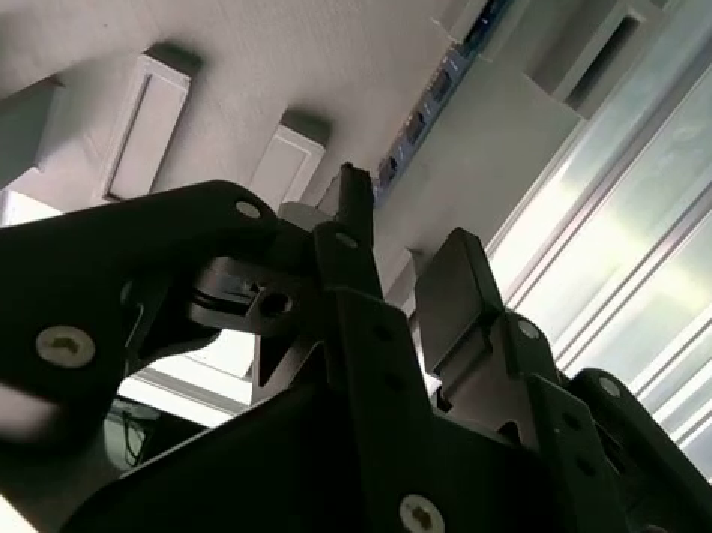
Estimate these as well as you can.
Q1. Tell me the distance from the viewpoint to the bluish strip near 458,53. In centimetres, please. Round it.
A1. About 18 cm

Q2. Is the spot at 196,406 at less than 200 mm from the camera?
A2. No

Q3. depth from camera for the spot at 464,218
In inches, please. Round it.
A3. About 9 in

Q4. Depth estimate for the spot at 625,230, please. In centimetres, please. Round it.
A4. About 23 cm

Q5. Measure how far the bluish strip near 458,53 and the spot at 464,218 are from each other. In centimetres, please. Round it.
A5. About 6 cm

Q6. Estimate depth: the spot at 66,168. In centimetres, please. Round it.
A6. About 21 cm

